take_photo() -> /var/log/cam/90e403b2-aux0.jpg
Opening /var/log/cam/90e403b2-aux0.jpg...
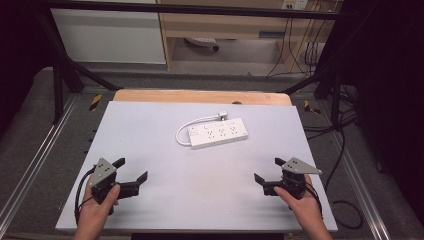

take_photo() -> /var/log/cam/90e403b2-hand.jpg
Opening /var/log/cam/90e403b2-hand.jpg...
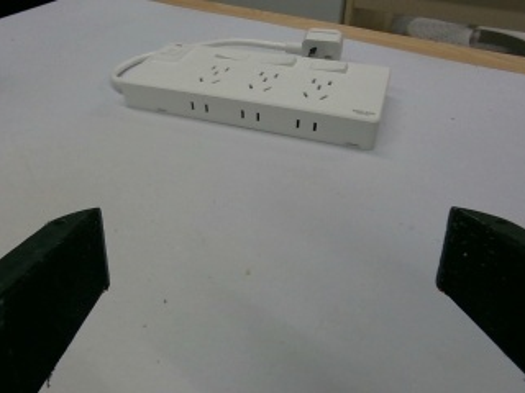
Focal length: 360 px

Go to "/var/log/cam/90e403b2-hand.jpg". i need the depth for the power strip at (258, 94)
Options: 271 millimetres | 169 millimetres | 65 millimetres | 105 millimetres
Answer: 271 millimetres
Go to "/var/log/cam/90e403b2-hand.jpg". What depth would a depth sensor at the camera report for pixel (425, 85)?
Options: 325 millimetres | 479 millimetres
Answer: 325 millimetres
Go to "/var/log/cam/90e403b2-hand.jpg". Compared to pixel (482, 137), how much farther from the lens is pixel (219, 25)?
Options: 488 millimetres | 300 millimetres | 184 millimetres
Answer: 184 millimetres
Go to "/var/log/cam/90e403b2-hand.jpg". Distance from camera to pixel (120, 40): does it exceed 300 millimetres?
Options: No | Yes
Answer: Yes
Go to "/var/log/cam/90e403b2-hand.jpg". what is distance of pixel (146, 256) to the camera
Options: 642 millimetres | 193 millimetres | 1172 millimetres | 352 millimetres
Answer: 193 millimetres
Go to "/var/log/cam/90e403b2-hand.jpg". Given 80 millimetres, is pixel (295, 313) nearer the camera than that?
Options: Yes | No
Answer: No
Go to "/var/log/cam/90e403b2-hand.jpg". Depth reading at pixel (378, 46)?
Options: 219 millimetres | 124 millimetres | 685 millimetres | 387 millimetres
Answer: 387 millimetres
